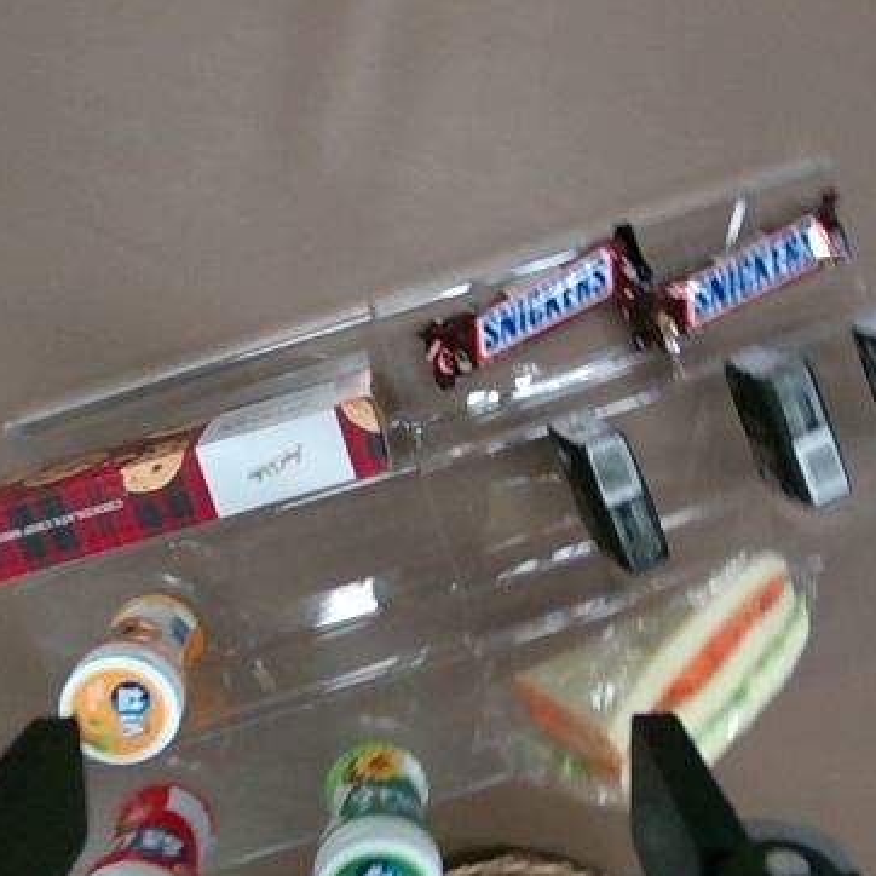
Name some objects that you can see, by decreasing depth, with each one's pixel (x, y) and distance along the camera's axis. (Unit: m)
Snickers candy bar: [456, 347], 0.540 m
Snickers candy bar: [775, 260], 0.537 m
small black box: [618, 511], 0.454 m
small black box: [777, 398], 0.450 m
white cap bottle: [127, 698], 0.429 m
wrapped sandwich: [715, 657], 0.403 m

